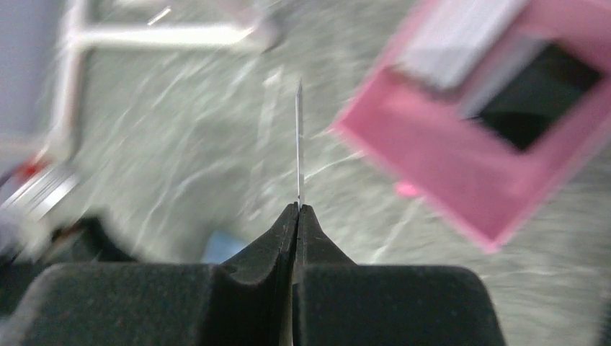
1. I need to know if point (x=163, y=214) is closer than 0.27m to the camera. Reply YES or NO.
NO
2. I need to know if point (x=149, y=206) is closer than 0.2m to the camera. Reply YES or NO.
NO
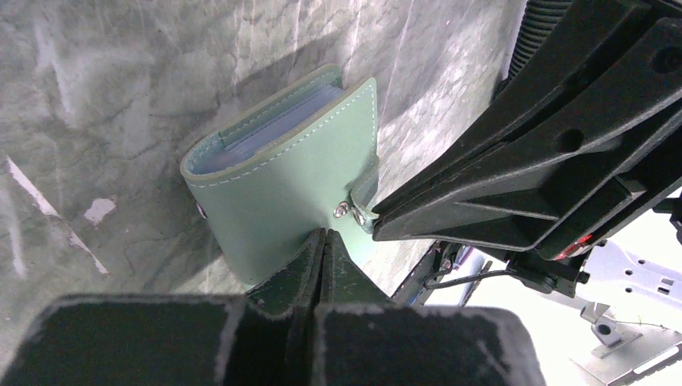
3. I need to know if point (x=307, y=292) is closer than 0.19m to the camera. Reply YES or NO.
YES
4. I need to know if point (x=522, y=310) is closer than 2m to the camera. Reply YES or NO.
YES
